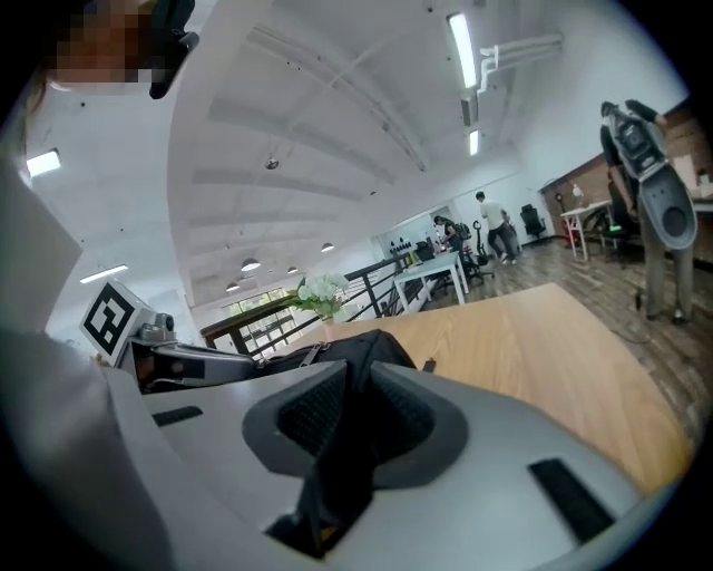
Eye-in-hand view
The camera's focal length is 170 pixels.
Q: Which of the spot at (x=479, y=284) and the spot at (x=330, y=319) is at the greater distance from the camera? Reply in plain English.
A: In terms of distance to the camera, between the spot at (x=479, y=284) and the spot at (x=330, y=319) the larger belongs to the spot at (x=479, y=284).
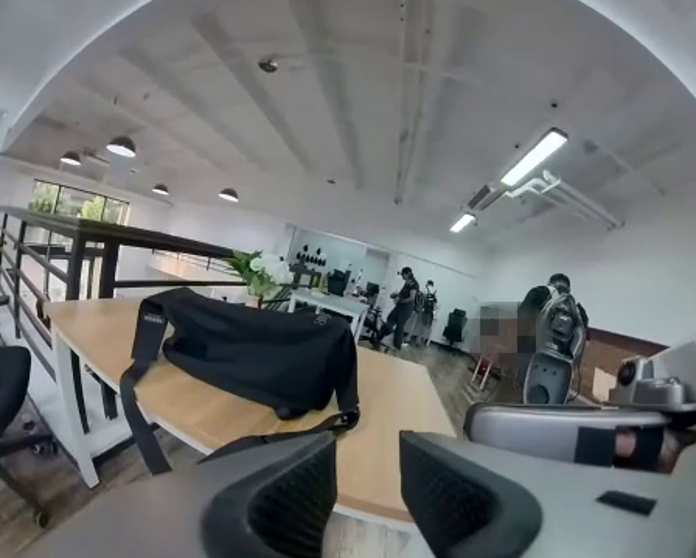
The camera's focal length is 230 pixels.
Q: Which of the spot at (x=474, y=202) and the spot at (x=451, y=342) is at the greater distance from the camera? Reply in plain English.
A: In terms of distance to the camera, between the spot at (x=474, y=202) and the spot at (x=451, y=342) the larger belongs to the spot at (x=451, y=342).
